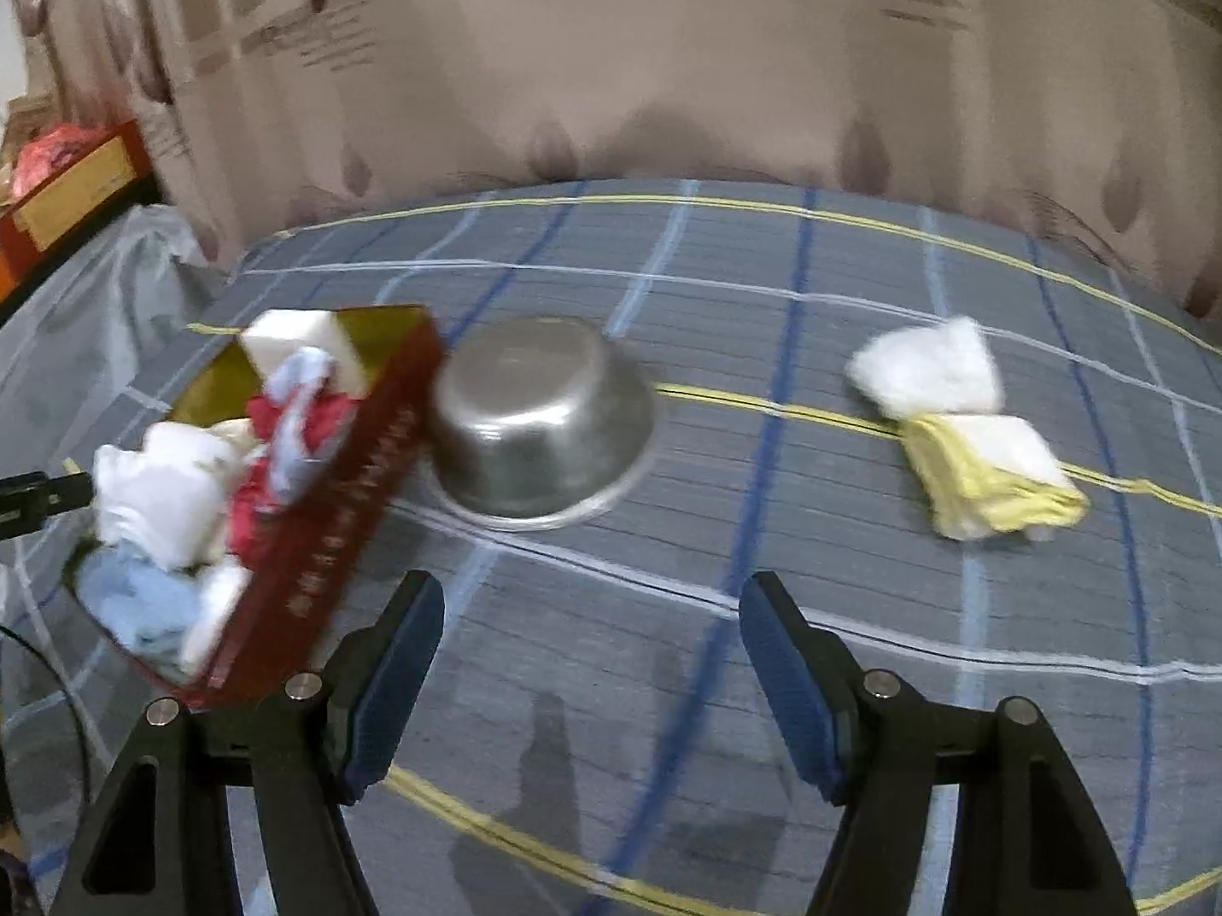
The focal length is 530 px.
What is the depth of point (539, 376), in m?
0.23
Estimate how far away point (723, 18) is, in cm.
30.6
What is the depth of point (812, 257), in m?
0.34
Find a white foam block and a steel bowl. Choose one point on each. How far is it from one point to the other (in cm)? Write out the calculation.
White foam block: at (277, 334), depth ≈ 25.1 cm
Steel bowl: at (543, 415), depth ≈ 21.8 cm
Offset in the image plane ≈ 16.1 cm
Depth offset = 25.1 − 21.8 = 3.3 cm
Straight-line distance = √(offset in the image plane² + depth offset²) = √(16.1² + 3.3²) = 16.4 cm
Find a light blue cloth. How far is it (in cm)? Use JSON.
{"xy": [159, 615], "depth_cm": 16.8}
